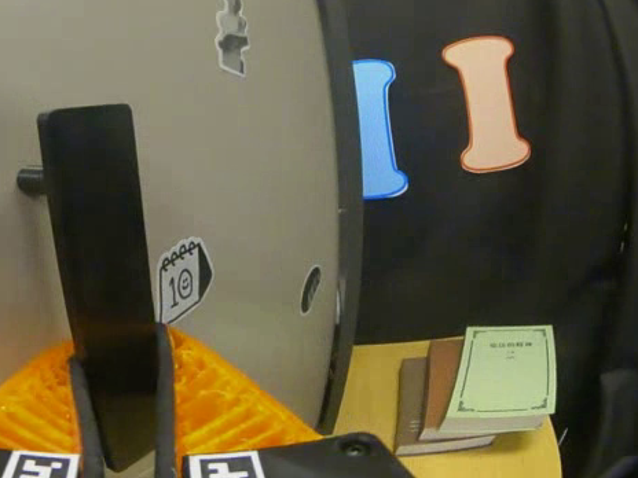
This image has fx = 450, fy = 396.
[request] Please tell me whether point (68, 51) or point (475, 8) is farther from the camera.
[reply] Point (475, 8), I'd say.
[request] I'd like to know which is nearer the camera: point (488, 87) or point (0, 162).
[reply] Looks like point (0, 162).
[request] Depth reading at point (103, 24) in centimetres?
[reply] Maybe 13.2 cm.
